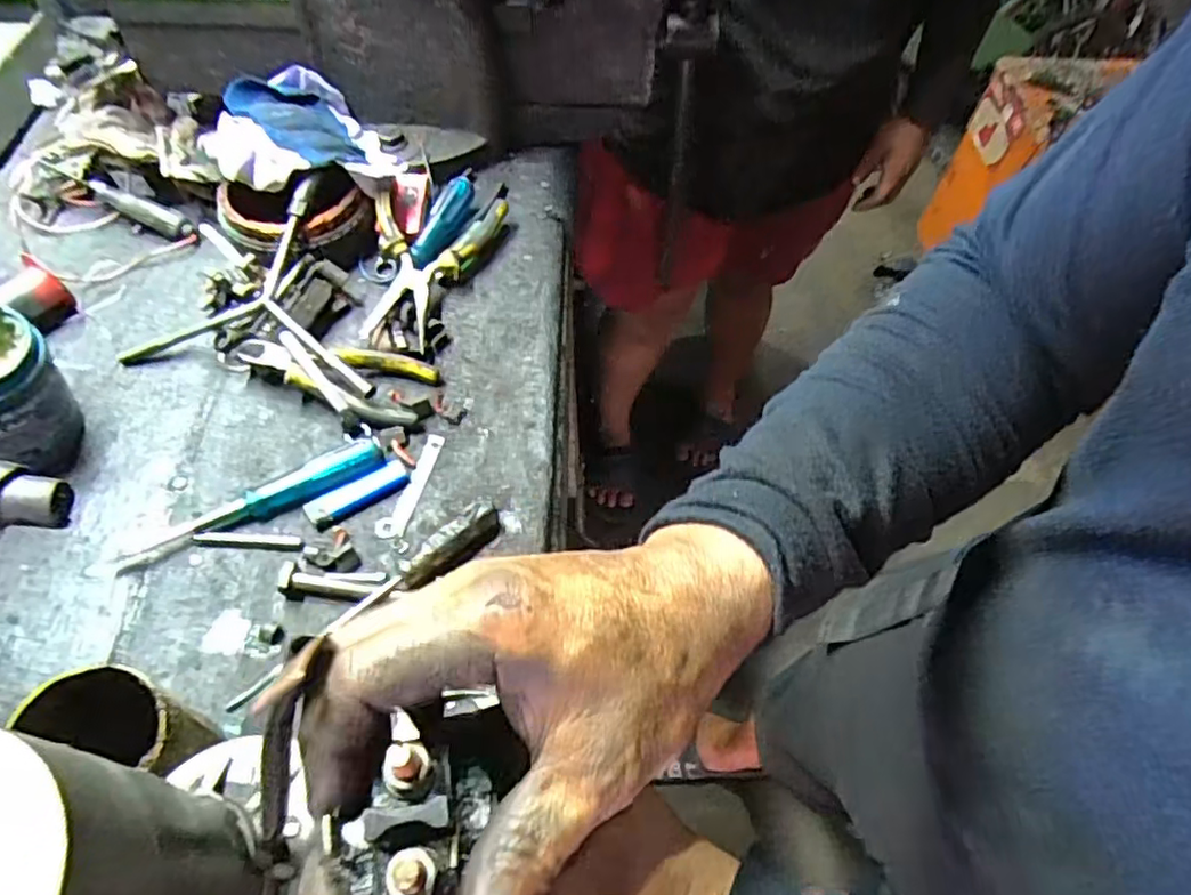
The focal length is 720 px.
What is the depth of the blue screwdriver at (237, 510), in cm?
54.1
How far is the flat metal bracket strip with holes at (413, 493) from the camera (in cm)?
57.7
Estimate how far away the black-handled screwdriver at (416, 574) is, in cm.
50.7
